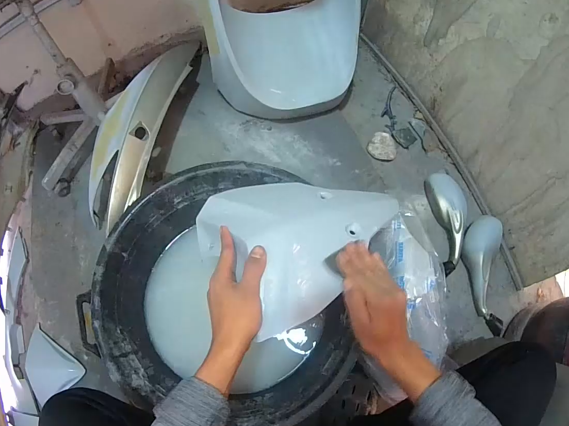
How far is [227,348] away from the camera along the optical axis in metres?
0.321

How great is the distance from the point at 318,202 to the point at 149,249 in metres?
0.355

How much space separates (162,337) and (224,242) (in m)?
0.296

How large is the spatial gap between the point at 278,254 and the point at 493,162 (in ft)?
2.107

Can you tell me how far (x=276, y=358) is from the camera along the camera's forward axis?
534mm

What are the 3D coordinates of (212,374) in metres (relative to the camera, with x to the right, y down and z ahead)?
(-0.077, 0.173, 0.302)

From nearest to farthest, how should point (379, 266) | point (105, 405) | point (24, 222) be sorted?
point (105, 405) → point (379, 266) → point (24, 222)

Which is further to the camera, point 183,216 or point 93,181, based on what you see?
point 93,181

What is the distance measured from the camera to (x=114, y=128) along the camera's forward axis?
0.694 metres

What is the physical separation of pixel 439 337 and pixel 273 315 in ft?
1.307

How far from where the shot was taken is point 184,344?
54.4 cm

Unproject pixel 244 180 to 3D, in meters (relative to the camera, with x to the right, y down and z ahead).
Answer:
(-0.074, -0.061, 0.583)

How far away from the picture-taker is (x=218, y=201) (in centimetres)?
47.8

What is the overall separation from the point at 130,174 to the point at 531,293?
1.077 meters

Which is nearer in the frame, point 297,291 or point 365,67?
point 297,291

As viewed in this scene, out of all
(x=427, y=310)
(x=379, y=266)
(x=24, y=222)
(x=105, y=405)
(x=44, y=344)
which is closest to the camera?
(x=105, y=405)

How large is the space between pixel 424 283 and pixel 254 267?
0.322 m

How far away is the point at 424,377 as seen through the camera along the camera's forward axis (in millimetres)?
321

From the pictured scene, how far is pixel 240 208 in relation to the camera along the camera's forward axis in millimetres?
450

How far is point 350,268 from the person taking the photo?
38.9 centimetres

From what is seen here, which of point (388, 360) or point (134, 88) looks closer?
point (388, 360)

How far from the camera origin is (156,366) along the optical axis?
508mm

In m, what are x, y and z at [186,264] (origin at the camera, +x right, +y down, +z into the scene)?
(-0.192, 0.101, 0.600)
